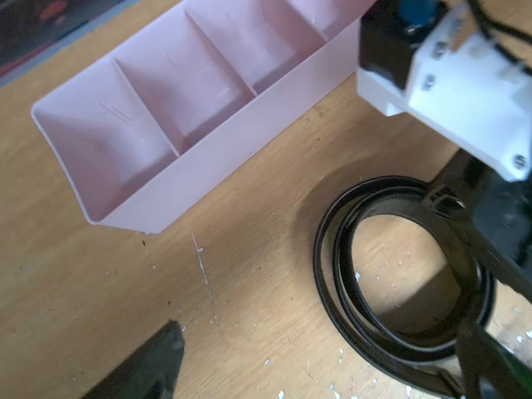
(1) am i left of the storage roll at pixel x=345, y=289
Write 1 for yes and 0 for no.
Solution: 1
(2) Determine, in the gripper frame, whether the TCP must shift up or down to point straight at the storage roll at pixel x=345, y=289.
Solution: down
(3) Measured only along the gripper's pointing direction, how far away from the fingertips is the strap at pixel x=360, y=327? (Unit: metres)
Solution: 0.073 m
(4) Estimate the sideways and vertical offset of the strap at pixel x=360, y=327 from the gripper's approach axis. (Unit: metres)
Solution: 0.039 m to the right / 0.101 m down
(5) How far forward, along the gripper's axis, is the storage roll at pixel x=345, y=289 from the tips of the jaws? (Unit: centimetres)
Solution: 9.2 cm
